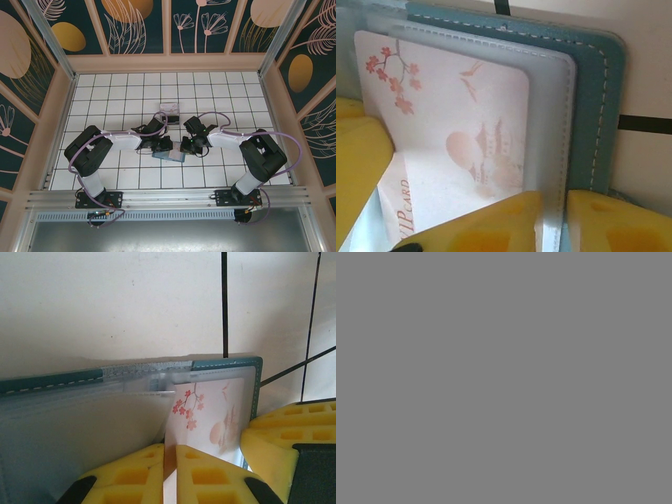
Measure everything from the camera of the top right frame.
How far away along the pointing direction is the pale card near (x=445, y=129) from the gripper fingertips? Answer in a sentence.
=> In the pointing direction, the distance still to close between the jaws and the pale card near (x=445, y=129) is 0.012 m.
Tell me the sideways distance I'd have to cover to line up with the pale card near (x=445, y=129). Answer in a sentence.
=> The lateral offset of the pale card near (x=445, y=129) from the gripper fingertips is 0.031 m left.
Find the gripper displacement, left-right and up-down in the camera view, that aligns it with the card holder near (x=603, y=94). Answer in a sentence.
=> Aligning the claw with the card holder near (x=603, y=94) in the gripper's own frame takes 0.010 m right and 0.035 m up.
